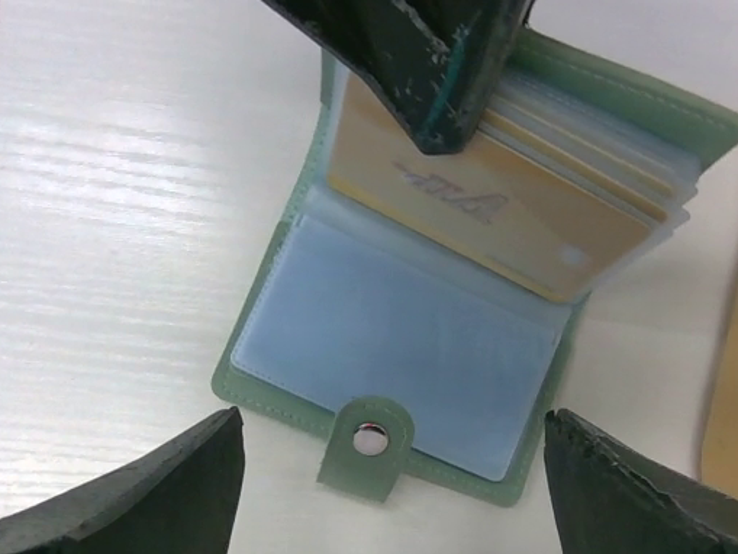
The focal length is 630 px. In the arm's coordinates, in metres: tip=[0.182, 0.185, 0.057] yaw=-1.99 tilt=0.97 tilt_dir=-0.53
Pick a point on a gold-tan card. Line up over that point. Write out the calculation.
Gold-tan card: pixel (476, 196)
Spot straight below the gripper: (368, 415)
Error right in the picture ≈ 0.026 m
Error up in the picture ≈ 0.061 m
Picture right, in the arm's axes = (cos(yaw), sin(yaw)) = (cos(-1.99), sin(-1.99)) = (-0.407, -0.913)
Picture up, in the arm's axes = (-sin(yaw), cos(yaw)) = (0.913, -0.407)
Move = error right × picture right + error up × picture up = 0.026 × (-0.407, -0.913) + 0.061 × (0.913, -0.407) = (0.045, -0.049) m
Target = tip + move = (0.182, 0.185) + (0.045, -0.049) = (0.227, 0.136) m
Length of the move = √(0.045² + (-0.049)²) = 0.067 m
Lined up already (within 0.02 m)? 0.067 ≥ 0.02, so no
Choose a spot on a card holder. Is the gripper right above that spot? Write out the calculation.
Card holder: pixel (395, 351)
Spot straight below the gripper: (368, 415)
Error right in the picture ≈ 0.009 m
Error up in the picture ≈ 0.020 m
Picture right, in the arm's axes = (cos(yaw), sin(yaw)) = (cos(-1.99), sin(-1.99)) = (-0.407, -0.913)
Picture up, in the arm's axes = (-sin(yaw), cos(yaw)) = (0.913, -0.407)
Move = error right × picture right + error up × picture up = 0.009 × (-0.407, -0.913) + 0.020 × (0.913, -0.407) = (0.015, -0.016) m
Target = tip + move = (0.182, 0.185) + (0.015, -0.016) = (0.197, 0.169) m
Length of the move = √(0.015² + (-0.016)²) = 0.022 m
Lined up (within 0.02 m)? 0.022 ≥ 0.02, so no
